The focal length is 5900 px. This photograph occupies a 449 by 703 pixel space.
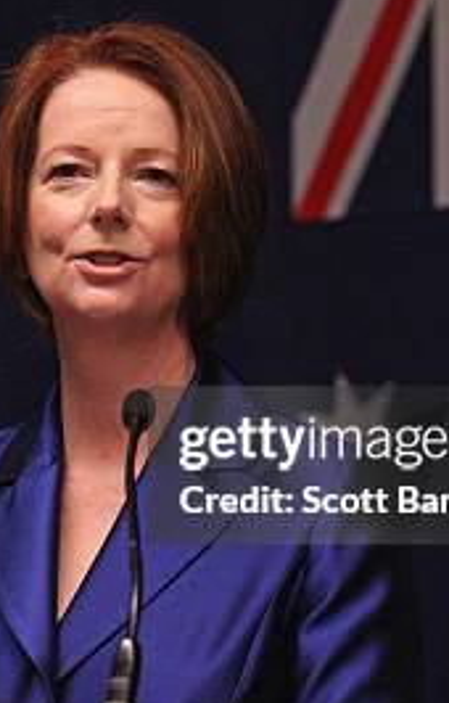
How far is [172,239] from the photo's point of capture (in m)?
5.00

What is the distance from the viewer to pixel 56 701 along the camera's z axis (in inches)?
185

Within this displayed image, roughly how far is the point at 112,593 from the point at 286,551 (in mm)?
153

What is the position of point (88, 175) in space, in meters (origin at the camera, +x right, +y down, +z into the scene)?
(-0.12, -0.15, 5.08)

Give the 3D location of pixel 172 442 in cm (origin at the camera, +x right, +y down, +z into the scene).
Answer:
(-4, 8, 493)

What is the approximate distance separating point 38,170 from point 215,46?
13.4 ft

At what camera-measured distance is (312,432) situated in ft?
16.8

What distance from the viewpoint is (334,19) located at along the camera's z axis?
361 inches

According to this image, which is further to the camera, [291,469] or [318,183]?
[318,183]

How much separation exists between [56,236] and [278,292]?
4.02 meters

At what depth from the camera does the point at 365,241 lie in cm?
903

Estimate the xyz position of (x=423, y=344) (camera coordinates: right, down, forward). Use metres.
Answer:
(0.30, -0.01, 8.88)

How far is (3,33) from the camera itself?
949 cm

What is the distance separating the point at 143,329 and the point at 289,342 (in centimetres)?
402

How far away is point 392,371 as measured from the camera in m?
8.89

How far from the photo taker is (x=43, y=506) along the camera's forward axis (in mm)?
4941

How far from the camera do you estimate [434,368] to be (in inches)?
348

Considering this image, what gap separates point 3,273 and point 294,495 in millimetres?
447

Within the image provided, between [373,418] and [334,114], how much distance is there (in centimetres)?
67

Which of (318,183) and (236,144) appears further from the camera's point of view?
(318,183)
